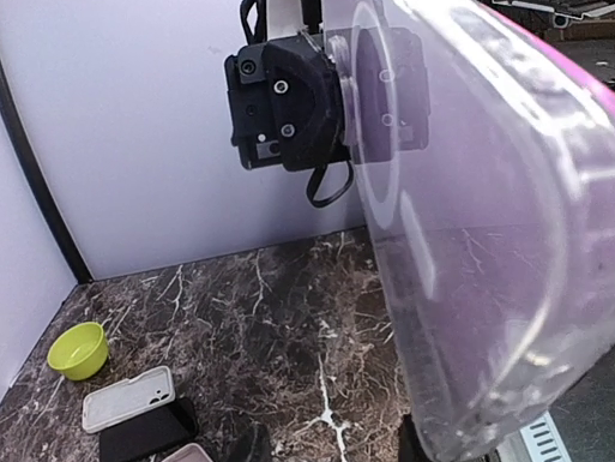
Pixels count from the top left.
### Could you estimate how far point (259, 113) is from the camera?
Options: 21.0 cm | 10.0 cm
21.0 cm

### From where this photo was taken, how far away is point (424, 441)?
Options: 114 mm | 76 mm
76 mm

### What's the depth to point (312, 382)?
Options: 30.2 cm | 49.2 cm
49.2 cm

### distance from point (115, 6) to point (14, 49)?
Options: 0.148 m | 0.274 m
0.274 m

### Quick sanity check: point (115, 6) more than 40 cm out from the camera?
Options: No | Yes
Yes

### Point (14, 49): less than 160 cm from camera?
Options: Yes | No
Yes

